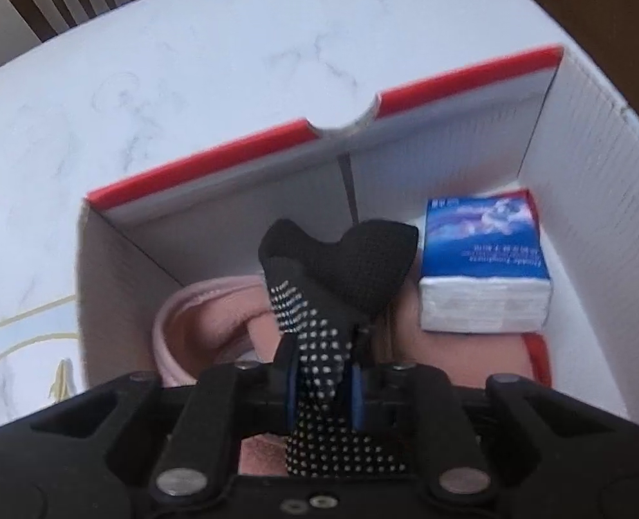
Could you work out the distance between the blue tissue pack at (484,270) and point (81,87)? 35.8 cm
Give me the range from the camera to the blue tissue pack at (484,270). 17.3 cm
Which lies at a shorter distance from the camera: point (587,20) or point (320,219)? point (320,219)
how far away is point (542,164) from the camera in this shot 21.8 cm
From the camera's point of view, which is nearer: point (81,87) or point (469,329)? point (469,329)
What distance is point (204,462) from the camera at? 6.6 cm
